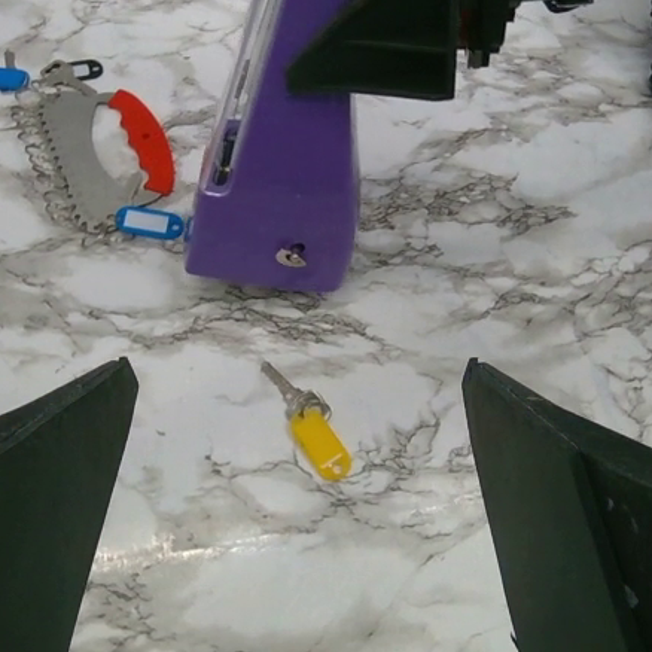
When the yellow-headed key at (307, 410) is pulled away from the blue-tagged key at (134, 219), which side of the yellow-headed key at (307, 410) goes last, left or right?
Left
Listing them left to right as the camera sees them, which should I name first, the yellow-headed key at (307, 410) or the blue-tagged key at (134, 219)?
The blue-tagged key
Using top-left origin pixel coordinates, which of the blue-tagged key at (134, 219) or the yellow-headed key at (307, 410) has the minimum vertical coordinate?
The blue-tagged key
